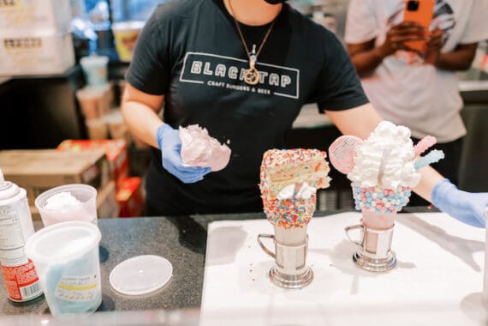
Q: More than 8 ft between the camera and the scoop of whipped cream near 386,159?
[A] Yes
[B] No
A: [B] No
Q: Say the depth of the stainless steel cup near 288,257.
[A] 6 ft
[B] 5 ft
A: [B] 5 ft
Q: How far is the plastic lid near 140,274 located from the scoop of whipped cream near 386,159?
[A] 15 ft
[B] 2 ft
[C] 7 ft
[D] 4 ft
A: [B] 2 ft
